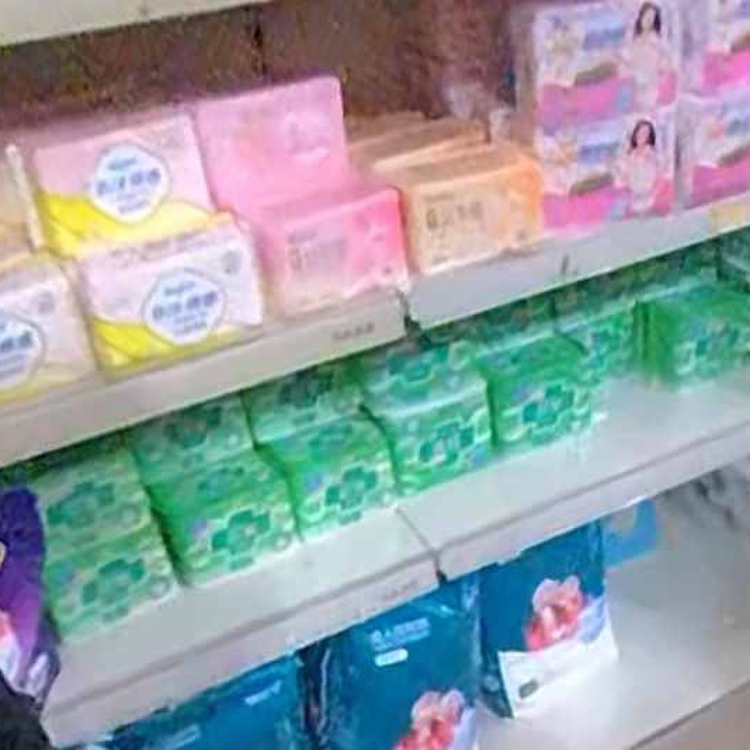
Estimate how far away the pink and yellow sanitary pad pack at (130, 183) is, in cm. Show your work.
Edge pixels: (32, 196), (203, 158)
True size ≈ 16.1 cm
Size in pixels = √((203 − 32)² + (196 − 158)²) = 175 px
Focal length ≈ 1070 px
Distance from the camera = focal length × true size ÷ size in pixels = 1070 × 16.1 ÷ 175 = 98.4 cm
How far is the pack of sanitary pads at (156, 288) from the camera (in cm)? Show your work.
Edge pixels: (85, 317), (260, 272)
True size ≈ 16.3 cm
Size in pixels = √((260 − 85)² + (317 − 272)²) = 181 px
Distance from the camera = focal length × true size ÷ size in pixels = 1070 × 16.3 ÷ 181 = 96.4 cm
